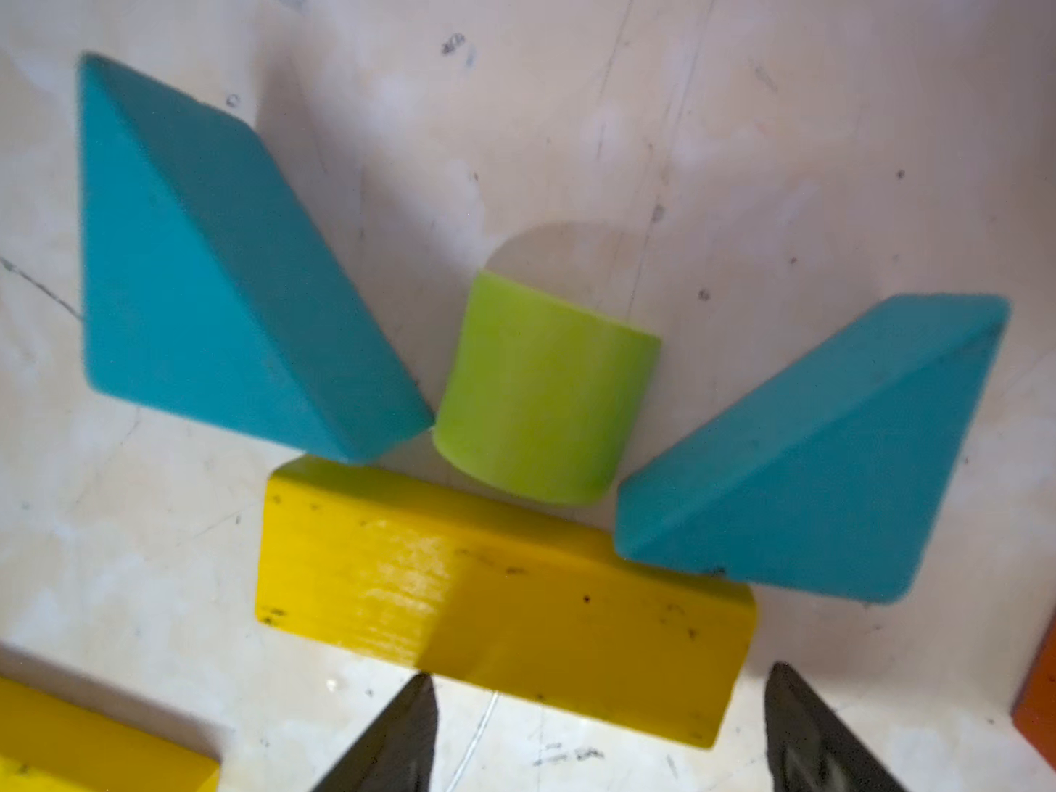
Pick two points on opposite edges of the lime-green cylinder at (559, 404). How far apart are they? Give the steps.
Actual size ~ 3.2 cm
Opposite edges: (453, 365), (630, 430)
Size in pixels = sqrt((630 - 453)**2 + (430 - 365)**2) = 189 px
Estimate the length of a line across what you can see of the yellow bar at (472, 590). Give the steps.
Actual size ~ 8.8 cm
Opposite edges: (262, 532), (743, 665)
Size in pixels = sqrt((743 - 262)**2 + (665 - 532)**2) = 499 px
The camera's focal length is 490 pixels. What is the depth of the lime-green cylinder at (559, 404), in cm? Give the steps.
Distance from the camera = focal length * actual size / size in pixels = 490 * 3.2 / 189 = 8.3 cm
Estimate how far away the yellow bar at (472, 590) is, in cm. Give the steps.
Distance from the camera = focal length * actual size / size in pixels = 490 * 8.8 / 499 = 8.6 cm
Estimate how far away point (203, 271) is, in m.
0.065
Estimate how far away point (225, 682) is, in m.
0.114
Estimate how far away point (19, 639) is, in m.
0.115
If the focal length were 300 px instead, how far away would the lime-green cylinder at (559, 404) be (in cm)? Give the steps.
Distance from the camera = focal length * actual size / size in pixels = 300 * 3.2 / 189 = 5.1 cm
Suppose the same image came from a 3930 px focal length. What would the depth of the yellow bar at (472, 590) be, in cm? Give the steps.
Distance from the camera = focal length * actual size / size in pixels = 3930 * 8.8 / 499 = 69.3 cm
